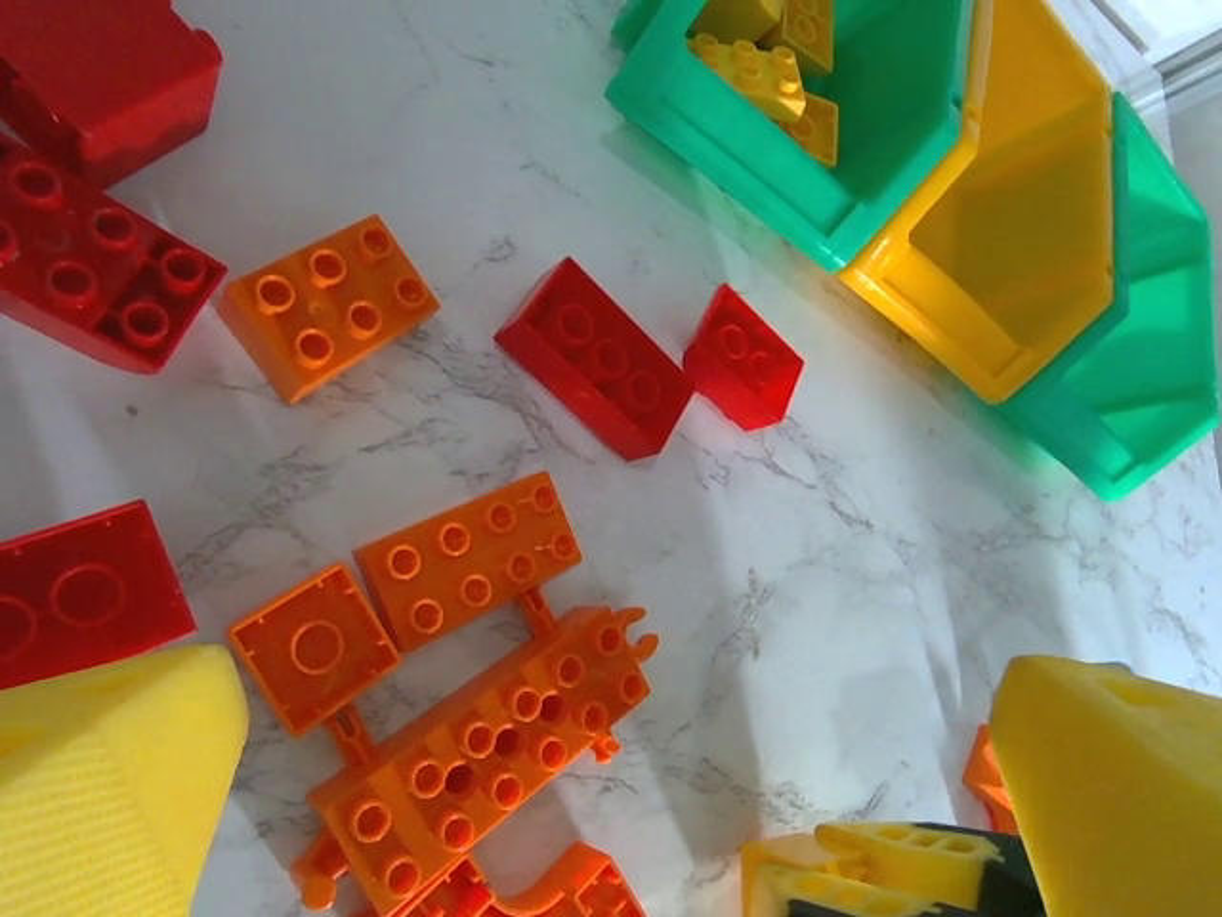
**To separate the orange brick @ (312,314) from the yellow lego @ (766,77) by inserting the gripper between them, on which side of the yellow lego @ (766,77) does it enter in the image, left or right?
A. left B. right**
A

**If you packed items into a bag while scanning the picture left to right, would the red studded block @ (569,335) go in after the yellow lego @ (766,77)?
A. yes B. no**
B

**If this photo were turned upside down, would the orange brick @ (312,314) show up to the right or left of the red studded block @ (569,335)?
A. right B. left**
A

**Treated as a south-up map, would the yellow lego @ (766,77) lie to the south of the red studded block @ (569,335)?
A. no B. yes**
B

